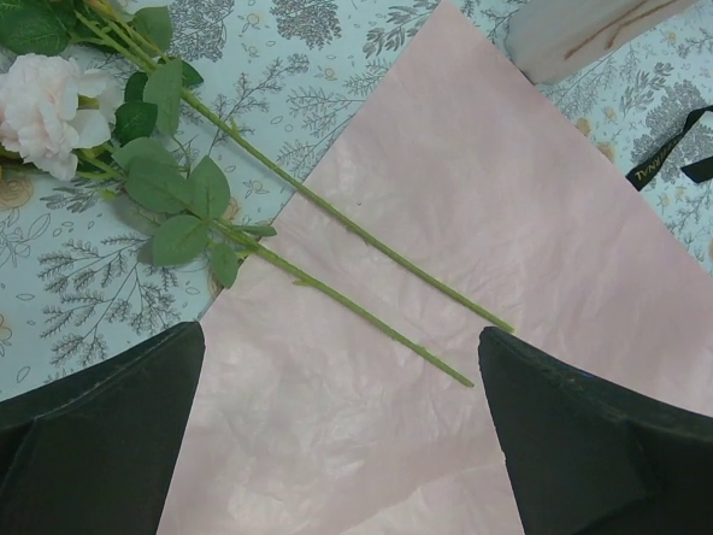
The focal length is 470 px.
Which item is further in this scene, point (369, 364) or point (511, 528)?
point (511, 528)

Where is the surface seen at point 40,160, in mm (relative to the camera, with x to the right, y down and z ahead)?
(-199, -67, 290)

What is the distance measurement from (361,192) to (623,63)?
35.5 cm

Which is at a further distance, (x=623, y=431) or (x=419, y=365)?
(x=419, y=365)

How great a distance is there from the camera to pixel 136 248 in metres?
0.331

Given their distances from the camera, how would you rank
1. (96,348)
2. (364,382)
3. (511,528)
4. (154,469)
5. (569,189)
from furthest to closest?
(569,189)
(511,528)
(364,382)
(96,348)
(154,469)

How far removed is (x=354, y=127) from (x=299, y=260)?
124 mm

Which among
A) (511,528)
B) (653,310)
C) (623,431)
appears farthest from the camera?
(653,310)

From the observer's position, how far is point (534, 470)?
107 mm

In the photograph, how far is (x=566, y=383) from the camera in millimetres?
96

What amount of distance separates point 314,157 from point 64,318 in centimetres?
21.9

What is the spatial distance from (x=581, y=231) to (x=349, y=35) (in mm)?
293

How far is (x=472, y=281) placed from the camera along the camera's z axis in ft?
1.407

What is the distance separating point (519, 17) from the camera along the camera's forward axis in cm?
45.4

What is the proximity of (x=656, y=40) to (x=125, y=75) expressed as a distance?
0.564 metres

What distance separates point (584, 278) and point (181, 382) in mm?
448

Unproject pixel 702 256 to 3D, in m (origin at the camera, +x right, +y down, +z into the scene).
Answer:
(0.400, -0.013, 0.550)

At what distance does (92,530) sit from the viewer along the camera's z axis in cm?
8.4

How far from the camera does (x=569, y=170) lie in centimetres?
48.3

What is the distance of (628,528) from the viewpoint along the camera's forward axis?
0.239 feet

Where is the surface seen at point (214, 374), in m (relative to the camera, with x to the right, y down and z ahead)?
(-0.103, 0.078, 0.340)

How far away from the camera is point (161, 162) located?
0.312 meters

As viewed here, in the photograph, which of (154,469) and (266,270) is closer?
(154,469)
